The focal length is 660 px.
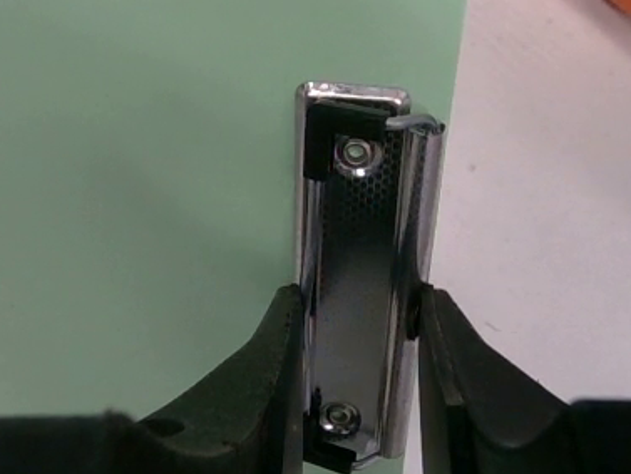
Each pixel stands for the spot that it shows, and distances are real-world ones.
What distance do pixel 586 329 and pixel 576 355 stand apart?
0.60 inches

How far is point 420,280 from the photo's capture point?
14.0 centimetres

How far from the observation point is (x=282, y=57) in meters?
0.132

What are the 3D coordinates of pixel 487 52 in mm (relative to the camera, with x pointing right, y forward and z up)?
(85, 314, 91)

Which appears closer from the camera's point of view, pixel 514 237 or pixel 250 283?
pixel 250 283

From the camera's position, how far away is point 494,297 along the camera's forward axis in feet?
1.087

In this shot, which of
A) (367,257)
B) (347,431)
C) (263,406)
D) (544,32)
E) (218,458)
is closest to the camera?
(218,458)

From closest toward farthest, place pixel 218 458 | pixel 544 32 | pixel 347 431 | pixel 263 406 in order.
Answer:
pixel 218 458 < pixel 263 406 < pixel 347 431 < pixel 544 32

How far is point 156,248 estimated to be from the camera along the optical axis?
158 millimetres

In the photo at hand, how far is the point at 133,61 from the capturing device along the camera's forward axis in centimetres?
13.8

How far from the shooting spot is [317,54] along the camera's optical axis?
0.130 m

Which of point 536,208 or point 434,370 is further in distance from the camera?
point 536,208

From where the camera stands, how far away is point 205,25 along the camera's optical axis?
0.132 meters

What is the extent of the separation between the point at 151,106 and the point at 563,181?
9.83 inches

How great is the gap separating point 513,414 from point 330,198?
0.222ft

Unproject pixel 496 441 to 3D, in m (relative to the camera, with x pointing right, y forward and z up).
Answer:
(0.017, 0.061, -0.019)

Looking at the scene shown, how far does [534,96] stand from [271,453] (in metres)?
0.285

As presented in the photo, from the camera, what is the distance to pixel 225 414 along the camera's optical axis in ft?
0.267

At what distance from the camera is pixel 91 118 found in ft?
0.477

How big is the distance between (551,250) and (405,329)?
21.7cm

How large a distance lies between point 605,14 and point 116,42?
27.8 centimetres

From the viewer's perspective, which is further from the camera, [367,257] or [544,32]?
[544,32]

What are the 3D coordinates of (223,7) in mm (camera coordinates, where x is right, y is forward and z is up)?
(-18, 130, 45)
